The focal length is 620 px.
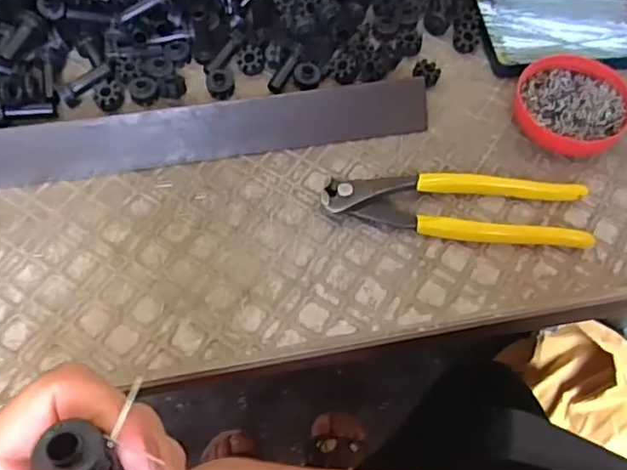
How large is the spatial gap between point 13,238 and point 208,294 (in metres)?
0.127

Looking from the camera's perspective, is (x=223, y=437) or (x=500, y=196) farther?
(x=223, y=437)

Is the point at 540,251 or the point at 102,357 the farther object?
the point at 540,251

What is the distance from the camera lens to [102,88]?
434 mm

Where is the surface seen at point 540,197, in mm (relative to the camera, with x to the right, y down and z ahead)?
(146, -24, 394)

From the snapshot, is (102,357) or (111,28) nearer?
(102,357)

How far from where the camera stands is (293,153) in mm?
420

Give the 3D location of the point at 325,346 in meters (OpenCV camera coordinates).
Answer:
(0.007, 0.063, 0.347)

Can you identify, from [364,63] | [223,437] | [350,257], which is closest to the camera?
[350,257]

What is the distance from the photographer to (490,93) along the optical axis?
17.84 inches

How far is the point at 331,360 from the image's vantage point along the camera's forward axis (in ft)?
3.677

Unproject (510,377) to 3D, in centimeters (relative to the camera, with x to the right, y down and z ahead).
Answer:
(19.0, 13.8, 58.1)

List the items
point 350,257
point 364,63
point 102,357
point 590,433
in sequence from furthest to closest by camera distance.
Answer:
point 590,433, point 364,63, point 350,257, point 102,357

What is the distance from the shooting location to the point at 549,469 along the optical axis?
0.956 ft

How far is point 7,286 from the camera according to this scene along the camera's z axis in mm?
366

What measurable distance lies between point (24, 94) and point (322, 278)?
0.237m

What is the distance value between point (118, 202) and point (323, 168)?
132 mm

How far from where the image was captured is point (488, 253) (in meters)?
0.379

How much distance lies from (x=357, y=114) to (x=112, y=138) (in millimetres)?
160

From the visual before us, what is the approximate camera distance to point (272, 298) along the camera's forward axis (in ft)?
1.187

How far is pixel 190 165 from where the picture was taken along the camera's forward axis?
1.354 feet

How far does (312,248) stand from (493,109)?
0.572 feet

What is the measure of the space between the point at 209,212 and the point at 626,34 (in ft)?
1.178
